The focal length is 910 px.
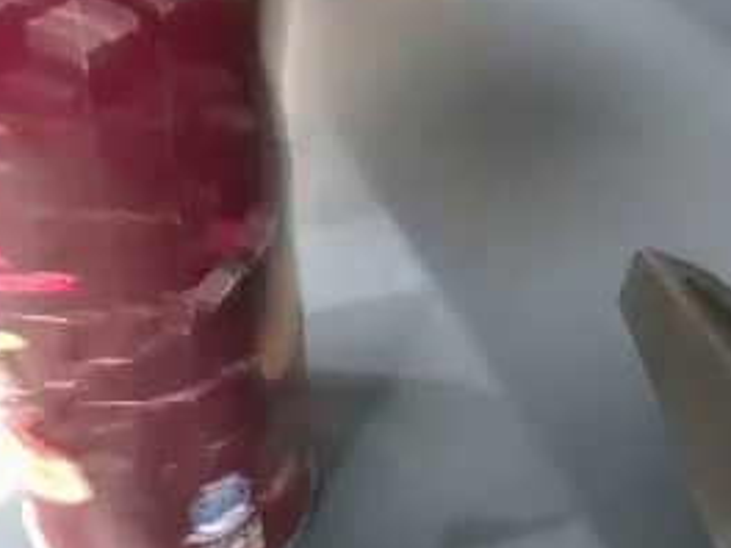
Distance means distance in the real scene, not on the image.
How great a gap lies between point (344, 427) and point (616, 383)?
2.97 inches

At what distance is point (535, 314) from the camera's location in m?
0.272

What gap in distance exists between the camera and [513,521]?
0.223 meters

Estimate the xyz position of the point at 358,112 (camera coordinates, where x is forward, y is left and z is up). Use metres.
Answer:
(0.333, 0.004, 0.059)

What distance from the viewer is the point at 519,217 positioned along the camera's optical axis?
303 millimetres

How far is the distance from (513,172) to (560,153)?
22 millimetres

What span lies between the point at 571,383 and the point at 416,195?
85 millimetres

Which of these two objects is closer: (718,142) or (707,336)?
(707,336)

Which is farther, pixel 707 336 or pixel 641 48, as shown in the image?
pixel 641 48

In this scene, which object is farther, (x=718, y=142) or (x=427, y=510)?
(x=718, y=142)

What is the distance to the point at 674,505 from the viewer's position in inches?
9.09

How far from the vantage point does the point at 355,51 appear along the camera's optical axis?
0.362 m

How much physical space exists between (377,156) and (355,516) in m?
0.139

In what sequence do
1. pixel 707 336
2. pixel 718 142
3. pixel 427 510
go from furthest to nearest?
1. pixel 718 142
2. pixel 427 510
3. pixel 707 336

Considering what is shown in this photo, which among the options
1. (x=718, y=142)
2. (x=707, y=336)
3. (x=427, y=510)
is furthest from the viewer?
(x=718, y=142)

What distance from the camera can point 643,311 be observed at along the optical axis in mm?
125

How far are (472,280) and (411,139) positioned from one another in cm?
7.1

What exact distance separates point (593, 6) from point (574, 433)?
0.227 m

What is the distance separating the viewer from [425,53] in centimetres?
36.7

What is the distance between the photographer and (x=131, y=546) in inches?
6.73

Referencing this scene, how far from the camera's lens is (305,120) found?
1.062 ft

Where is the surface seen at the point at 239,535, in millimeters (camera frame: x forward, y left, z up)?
(180, 26, -53)

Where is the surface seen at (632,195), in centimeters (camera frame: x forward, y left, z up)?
(31.6, -8.6, 2.6)
